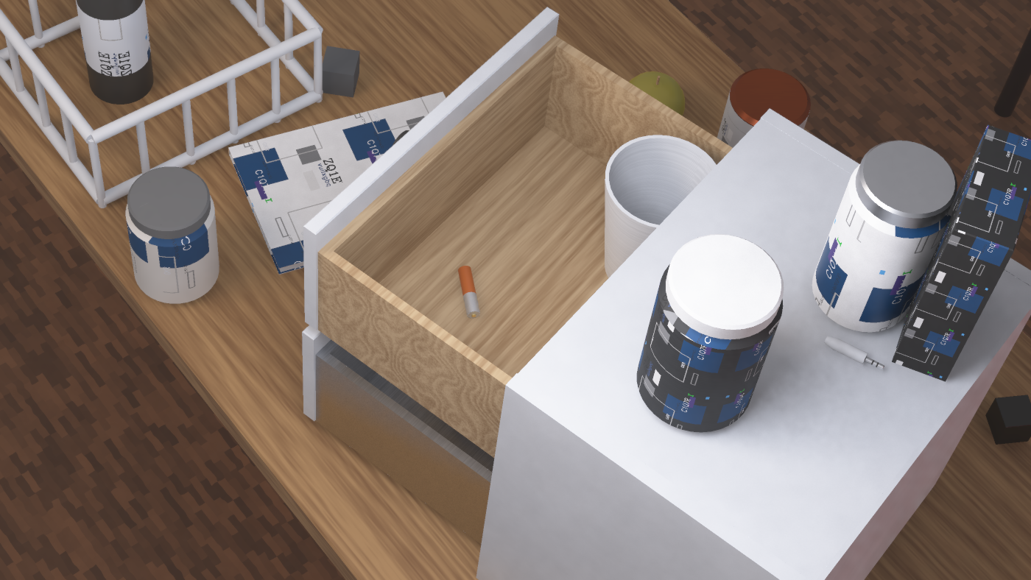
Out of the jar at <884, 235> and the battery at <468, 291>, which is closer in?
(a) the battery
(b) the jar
(b) the jar
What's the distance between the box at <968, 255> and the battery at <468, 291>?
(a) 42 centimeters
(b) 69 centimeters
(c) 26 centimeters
(a) 42 centimeters
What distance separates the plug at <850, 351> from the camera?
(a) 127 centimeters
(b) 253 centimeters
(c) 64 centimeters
(a) 127 centimeters
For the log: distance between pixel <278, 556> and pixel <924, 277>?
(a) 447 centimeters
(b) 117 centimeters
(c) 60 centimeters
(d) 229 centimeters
(b) 117 centimeters
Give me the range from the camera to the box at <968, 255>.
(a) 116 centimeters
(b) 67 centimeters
(a) 116 centimeters
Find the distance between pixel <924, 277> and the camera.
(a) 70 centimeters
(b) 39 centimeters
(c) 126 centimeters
(c) 126 centimeters
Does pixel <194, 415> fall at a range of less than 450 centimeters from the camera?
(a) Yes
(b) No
(a) Yes
